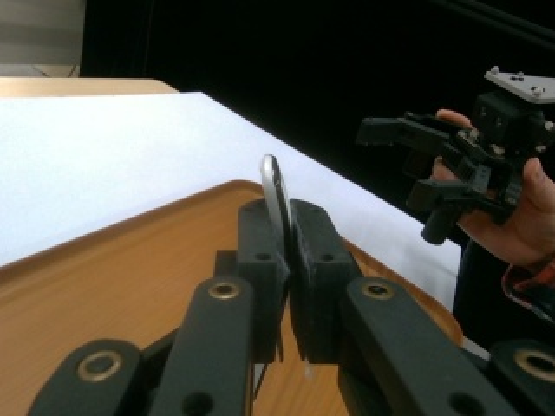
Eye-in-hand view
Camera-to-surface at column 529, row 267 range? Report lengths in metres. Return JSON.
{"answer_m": 0.384}
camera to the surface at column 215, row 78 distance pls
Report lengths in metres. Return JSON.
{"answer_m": 1.374}
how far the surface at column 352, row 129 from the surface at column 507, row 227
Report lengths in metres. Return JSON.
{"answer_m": 0.870}
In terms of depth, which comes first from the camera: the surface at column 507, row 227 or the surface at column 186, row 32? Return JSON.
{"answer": "surface at column 507, row 227"}
